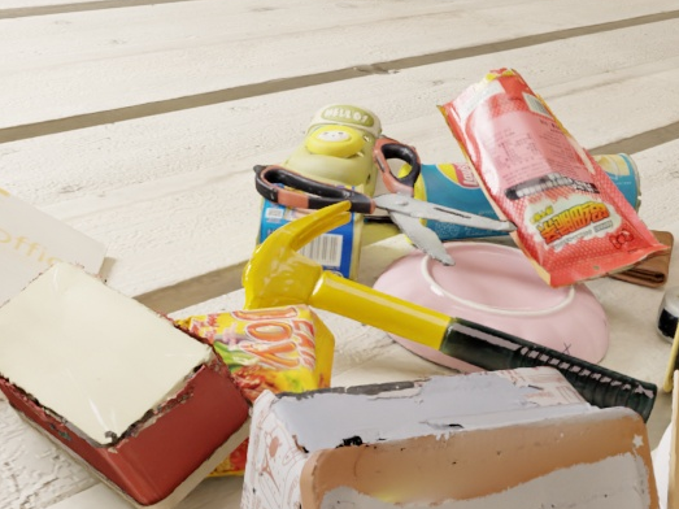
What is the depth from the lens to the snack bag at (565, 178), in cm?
98.1
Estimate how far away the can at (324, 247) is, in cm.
97.1
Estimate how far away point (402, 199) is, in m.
0.933
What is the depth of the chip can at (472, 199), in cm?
106.3
